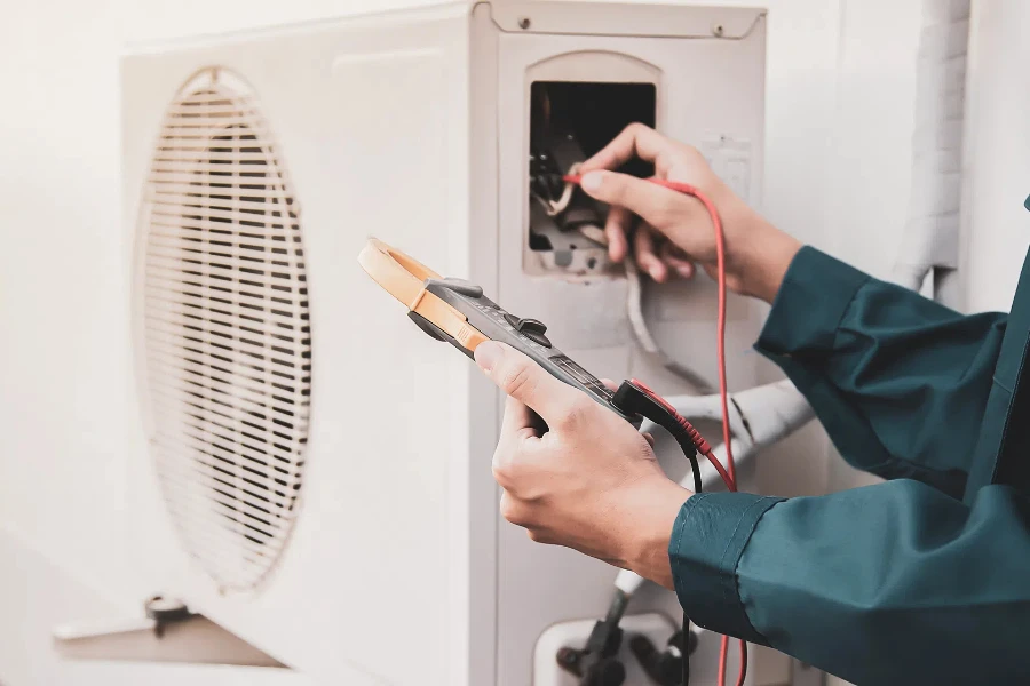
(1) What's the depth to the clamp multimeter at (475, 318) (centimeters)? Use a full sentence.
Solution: The clamp multimeter at (475, 318) lies at roughly 97.9 cm from the camera.
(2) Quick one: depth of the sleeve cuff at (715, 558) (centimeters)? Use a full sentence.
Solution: Relative to the camera, the sleeve cuff at (715, 558) sits at a depth of 90.0 cm.
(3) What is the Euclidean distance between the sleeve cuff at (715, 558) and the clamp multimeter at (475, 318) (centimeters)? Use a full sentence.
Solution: The real-world distance between the sleeve cuff at (715, 558) and the clamp multimeter at (475, 318) is approximately 21.8 cm.
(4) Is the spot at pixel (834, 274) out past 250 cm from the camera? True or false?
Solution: false
